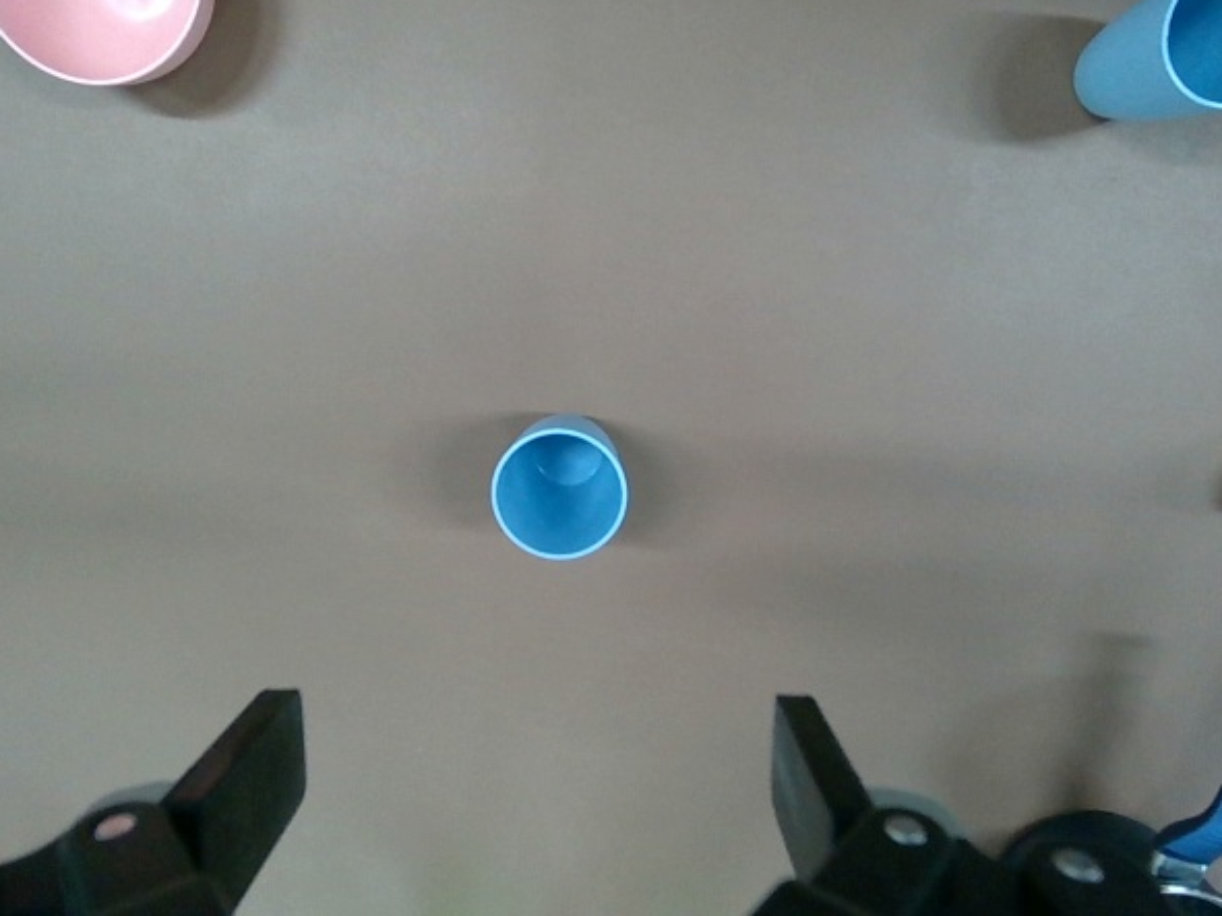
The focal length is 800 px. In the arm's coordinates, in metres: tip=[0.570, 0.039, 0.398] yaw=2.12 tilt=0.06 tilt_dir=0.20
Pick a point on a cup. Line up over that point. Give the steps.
Cup: at (559, 482)
Going straight down, the gripper lands at: (586, 430)
Gap right in the picture ≈ -0.022 m
Gap up in the picture ≈ -0.052 m
Picture right, in the arm's axes = (cos(yaw), sin(yaw)) = (cos(2.12), sin(2.12)) = (-0.522, 0.853)
Picture up, in the arm's axes = (-sin(yaw), cos(yaw)) = (-0.853, -0.522)
Move = gap right · picture right + gap up · picture up = -0.022 · (-0.522, 0.853) + (-0.052) · (-0.853, -0.522) = (0.056, 0.008) m
Target = tip + move = (0.570, 0.039) + (0.056, 0.008) = (0.626, 0.047) m
Distance to move = √(0.056² + 0.008²) = 0.057 m
Already lined up (within 0.02 m)? 0.057 ≥ 0.02, so no
